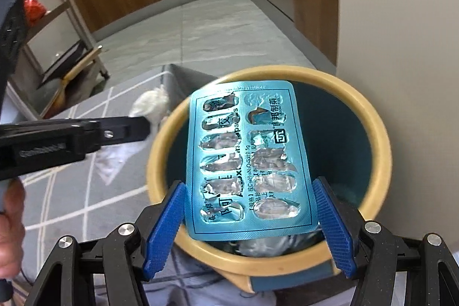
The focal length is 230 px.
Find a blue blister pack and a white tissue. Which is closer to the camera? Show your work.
Blue blister pack: pixel (249, 186), depth: about 11.1 cm
White tissue: pixel (152, 104), depth: about 16.4 cm
Compare the depths: 11.1 < 16.4
Closer to the camera: blue blister pack
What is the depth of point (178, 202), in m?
0.102
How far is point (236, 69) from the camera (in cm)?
77.7
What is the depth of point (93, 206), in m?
0.246
